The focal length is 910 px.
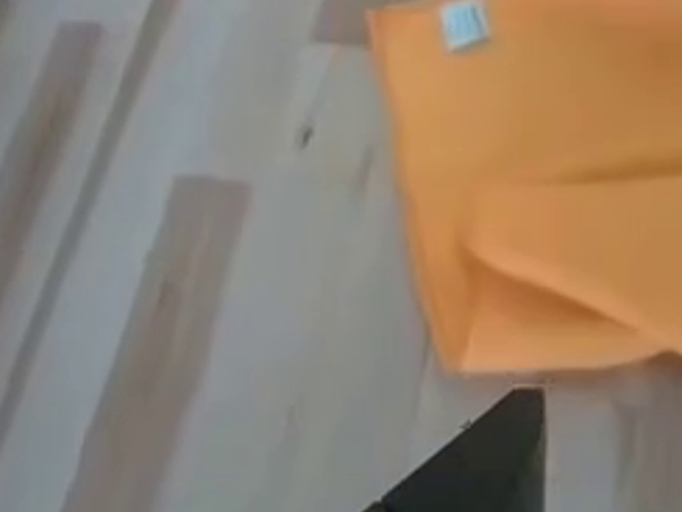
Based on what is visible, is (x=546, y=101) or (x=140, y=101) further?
(x=140, y=101)

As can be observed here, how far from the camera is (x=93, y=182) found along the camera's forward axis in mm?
450

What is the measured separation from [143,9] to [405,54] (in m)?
0.14

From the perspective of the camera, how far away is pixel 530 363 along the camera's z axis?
1.150ft

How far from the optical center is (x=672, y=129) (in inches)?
14.25

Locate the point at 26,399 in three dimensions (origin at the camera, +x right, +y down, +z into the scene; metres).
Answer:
(-0.127, 0.060, 0.419)

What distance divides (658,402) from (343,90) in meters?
0.20

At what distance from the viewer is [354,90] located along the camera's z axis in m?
0.42

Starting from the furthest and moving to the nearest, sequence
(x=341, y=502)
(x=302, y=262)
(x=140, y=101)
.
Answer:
(x=140, y=101)
(x=302, y=262)
(x=341, y=502)

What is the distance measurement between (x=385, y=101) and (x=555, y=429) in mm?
168

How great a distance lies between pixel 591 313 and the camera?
0.34 metres

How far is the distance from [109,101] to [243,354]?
0.491ft

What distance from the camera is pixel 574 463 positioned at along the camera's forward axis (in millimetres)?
333

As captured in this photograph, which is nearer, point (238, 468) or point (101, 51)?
point (238, 468)

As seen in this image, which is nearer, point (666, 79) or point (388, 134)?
point (666, 79)

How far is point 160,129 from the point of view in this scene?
449 millimetres

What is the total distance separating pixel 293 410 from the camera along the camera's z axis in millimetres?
377

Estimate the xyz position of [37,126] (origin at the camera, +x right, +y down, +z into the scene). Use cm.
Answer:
(-13.8, -6.1, 47.2)

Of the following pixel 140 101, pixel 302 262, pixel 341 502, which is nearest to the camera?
pixel 341 502

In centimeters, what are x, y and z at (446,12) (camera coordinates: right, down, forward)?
(5.0, -11.3, 42.0)

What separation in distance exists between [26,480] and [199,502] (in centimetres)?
7.6

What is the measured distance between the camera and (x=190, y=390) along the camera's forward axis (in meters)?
0.40

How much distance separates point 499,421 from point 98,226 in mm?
367
